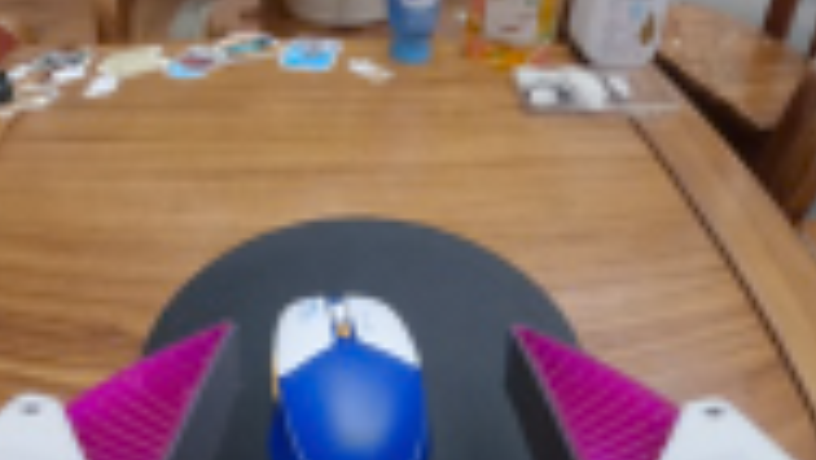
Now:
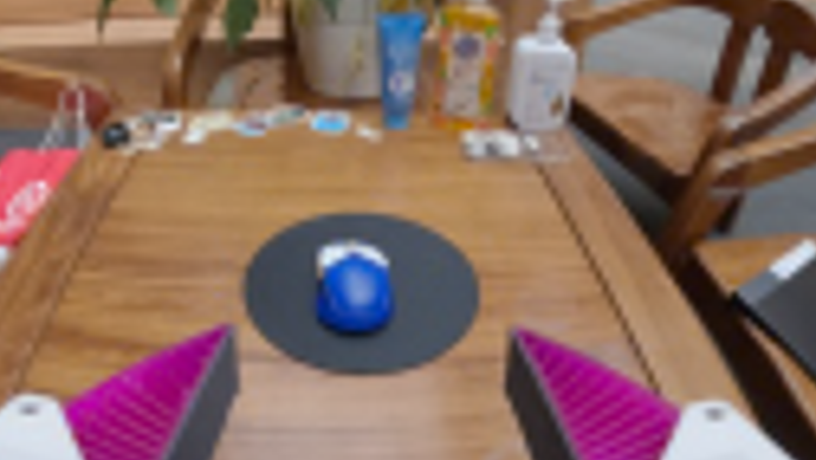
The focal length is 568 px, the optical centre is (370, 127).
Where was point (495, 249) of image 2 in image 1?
[603, 281]
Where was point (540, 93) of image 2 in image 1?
[626, 12]
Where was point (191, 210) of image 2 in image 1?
[70, 215]
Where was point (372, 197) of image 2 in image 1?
[379, 183]
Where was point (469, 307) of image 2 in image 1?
hidden
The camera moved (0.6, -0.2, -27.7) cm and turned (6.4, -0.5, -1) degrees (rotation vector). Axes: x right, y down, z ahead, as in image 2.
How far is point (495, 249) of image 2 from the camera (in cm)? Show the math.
In image 1: (603, 281)
Lens distortion: too large to triangulate
Estimated depth ≈ 56.1 cm
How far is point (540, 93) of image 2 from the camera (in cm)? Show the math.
In image 1: (626, 12)
Lens distortion: too large to triangulate
Estimated depth ≈ 77.1 cm
